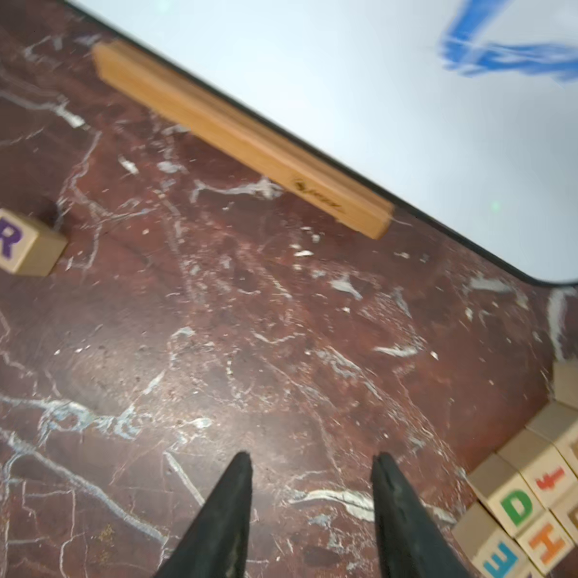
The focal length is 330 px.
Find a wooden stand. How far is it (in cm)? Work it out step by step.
Location: (133, 73)
Endpoints: (93, 48), (388, 223)
Span in pixels = sqrt((388 - 93)^2 + (223 - 48)^2) = 343 px
Actual span: about 19.2 cm
Distance = focal length * actual span / span in pixels = 330 * 19.2 / 343 = 18.5 cm
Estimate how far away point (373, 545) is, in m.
0.245
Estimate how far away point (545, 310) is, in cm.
25.6
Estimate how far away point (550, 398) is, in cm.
25.4
